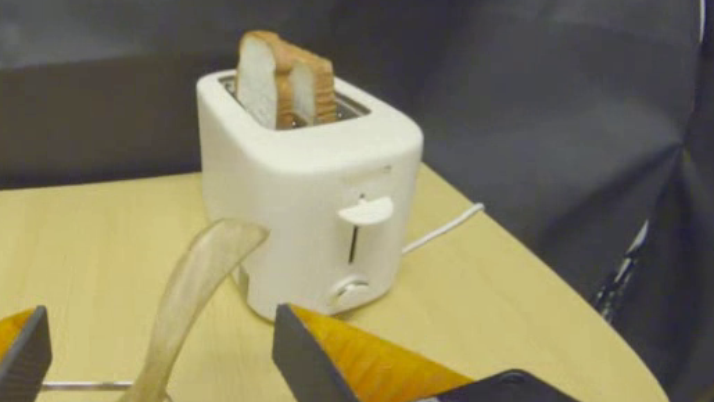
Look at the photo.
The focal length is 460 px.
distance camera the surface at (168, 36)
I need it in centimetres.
39.0 cm.
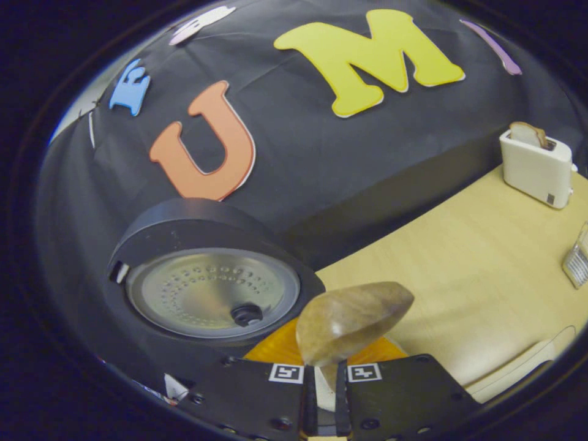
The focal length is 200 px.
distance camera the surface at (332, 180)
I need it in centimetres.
44.4 cm.
